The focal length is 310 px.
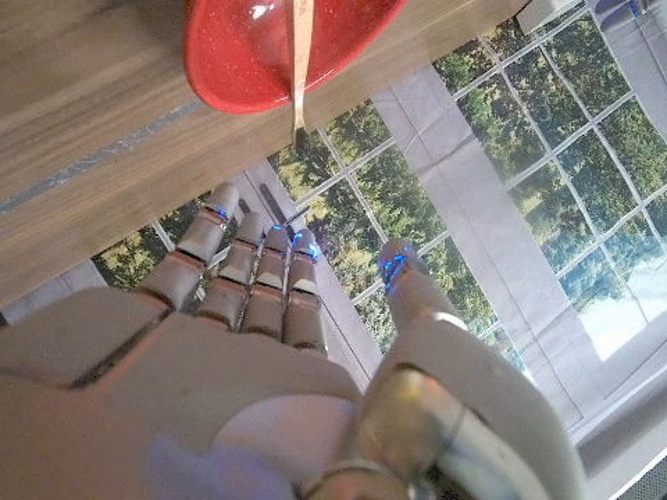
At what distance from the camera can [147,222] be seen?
0.484m

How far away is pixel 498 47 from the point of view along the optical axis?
0.682 m

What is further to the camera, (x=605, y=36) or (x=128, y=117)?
(x=605, y=36)

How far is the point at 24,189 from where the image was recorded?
0.240 meters

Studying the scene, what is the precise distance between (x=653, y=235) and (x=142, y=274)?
3.415 ft

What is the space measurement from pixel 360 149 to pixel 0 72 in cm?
50.7

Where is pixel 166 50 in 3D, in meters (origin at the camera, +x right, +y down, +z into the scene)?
(-0.114, -0.125, 0.207)

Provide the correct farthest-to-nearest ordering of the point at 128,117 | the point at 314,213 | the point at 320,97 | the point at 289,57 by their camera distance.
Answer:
the point at 314,213
the point at 320,97
the point at 128,117
the point at 289,57

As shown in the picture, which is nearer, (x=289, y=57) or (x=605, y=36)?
(x=289, y=57)

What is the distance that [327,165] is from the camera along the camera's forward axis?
0.581 meters

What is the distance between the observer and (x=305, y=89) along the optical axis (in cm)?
24.7

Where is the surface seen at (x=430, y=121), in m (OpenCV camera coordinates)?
(0.187, -0.232, 0.634)

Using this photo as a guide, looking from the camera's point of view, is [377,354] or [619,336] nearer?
[377,354]

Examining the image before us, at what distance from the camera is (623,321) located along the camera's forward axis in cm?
69.8

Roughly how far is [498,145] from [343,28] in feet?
1.768

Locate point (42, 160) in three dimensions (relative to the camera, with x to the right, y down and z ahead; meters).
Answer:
(-0.223, -0.063, 0.224)

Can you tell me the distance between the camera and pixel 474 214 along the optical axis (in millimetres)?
641

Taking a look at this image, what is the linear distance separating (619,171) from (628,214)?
0.289ft

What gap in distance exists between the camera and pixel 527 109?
2.249 ft

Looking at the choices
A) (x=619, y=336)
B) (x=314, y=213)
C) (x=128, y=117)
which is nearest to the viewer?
(x=128, y=117)

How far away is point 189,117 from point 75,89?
10.8 centimetres

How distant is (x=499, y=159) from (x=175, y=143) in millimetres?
609

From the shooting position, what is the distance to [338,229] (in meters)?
0.581
